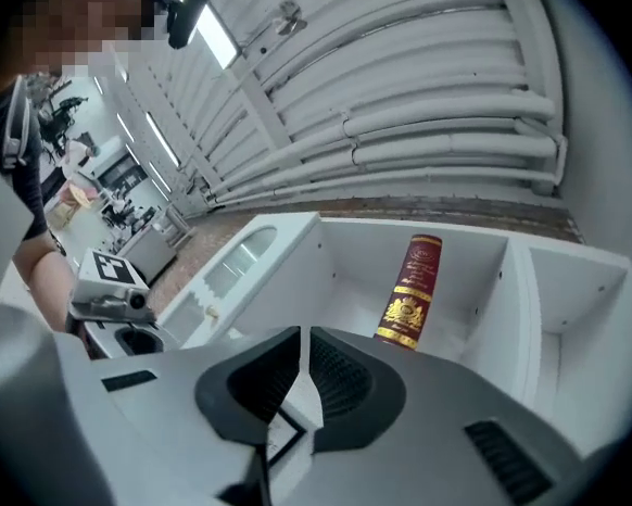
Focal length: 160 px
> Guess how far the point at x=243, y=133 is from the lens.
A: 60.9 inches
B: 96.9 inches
A
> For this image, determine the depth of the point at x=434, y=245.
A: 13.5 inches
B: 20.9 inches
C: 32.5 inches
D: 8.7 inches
D
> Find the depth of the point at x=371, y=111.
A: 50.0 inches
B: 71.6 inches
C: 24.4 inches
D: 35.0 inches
D
